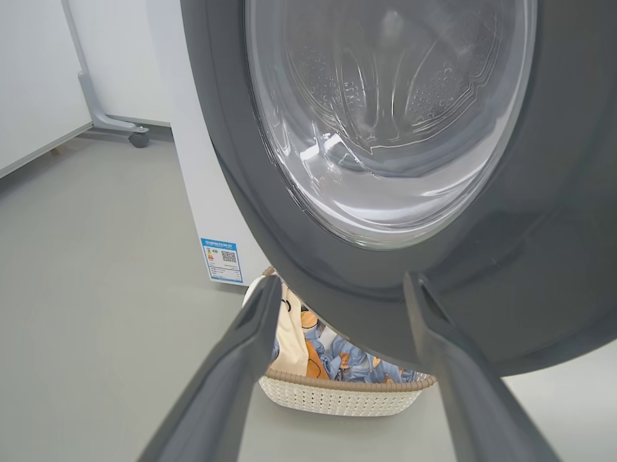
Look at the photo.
From where this photo was taken, how far away is the point at <571, 443>? A rough figure will do.
Answer: About 44 centimeters.
Give me the depth of the point at <224, 222>. A rough figure will do.
Answer: About 55 centimeters.
Does the gap between the lens and the point at <154, 301> exceed 90 centimeters?
Answer: No.
How far does the point at <172, 391> lie from the point of view of this shot? A rough figure will do.
Answer: About 50 centimeters.
The point at <65, 193> — depth? A rough figure will do.
Answer: About 90 centimeters.
